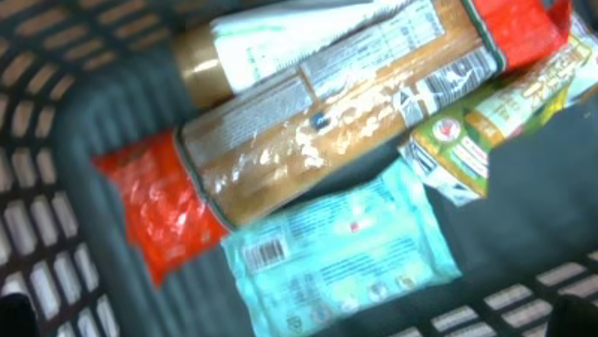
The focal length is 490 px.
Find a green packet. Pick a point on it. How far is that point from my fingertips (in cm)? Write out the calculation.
Where the fingertips would meet: pixel (279, 322), depth ≈ 9.5 cm
Green packet: pixel (346, 252), depth ≈ 31.7 cm
Ahead = object depth - fingertip depth = 31.7 - 9.5 = 22.2 cm
Right of the fingertips ≈ 4.1 cm
Down from the fingertips ≈ 3.3 cm
Straight-line distance = √(ahead² + right² + down²) = √(22.2² + 4.1² + 3.3²) = 22.8 cm
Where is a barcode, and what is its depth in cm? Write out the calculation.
Pixel: (266, 253)
Opposite edges: (245, 261), (286, 248)
Apparent span = √((286 - 245)² + (261 - 248)²) = 43 px
Real span ≈ 2.9 cm
Distance from the camera = focal length · real span / apparent span = 490 · 2.9 / 43 = 33.0 cm
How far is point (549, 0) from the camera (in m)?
0.331
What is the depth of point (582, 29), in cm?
28.6
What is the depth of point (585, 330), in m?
0.077
